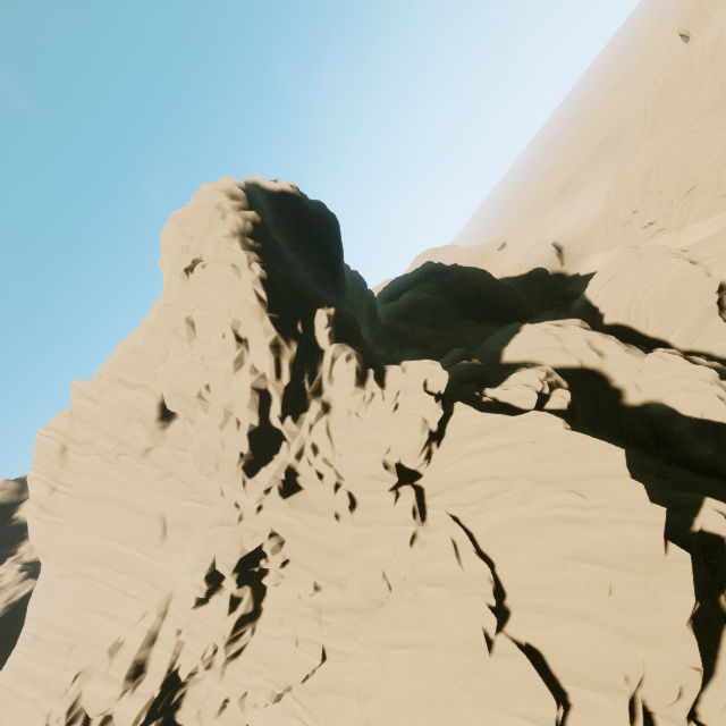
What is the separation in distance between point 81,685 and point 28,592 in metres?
50.9

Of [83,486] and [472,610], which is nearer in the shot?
[472,610]

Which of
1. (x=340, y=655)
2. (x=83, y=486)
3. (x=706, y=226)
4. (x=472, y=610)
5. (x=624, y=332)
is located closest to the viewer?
(x=472, y=610)

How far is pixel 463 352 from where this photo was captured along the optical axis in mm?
25766

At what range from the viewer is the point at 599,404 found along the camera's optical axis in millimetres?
22688

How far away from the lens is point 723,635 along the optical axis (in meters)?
11.4

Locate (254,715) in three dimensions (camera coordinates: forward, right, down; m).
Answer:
(19.86, -5.93, 19.27)

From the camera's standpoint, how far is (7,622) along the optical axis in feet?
166

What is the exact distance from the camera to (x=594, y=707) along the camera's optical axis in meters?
11.0

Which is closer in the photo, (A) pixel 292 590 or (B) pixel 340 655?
(B) pixel 340 655

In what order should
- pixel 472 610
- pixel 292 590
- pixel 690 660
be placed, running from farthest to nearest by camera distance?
1. pixel 292 590
2. pixel 472 610
3. pixel 690 660

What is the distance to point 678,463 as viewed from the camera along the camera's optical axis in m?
19.9

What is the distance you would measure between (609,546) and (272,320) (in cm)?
1714

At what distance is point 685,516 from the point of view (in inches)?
512

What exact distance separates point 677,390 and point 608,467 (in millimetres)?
12118

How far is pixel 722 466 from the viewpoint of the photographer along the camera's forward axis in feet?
60.5

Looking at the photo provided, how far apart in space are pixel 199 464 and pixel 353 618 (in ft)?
36.9

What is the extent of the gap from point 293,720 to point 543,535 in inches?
613

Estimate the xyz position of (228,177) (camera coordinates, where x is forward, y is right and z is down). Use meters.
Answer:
(24.06, -8.91, -12.29)

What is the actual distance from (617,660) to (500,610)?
3538 millimetres

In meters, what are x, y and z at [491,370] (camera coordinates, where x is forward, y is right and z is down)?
(26.38, 9.35, 0.54)

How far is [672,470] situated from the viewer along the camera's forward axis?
18453mm

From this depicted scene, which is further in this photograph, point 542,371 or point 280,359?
point 542,371
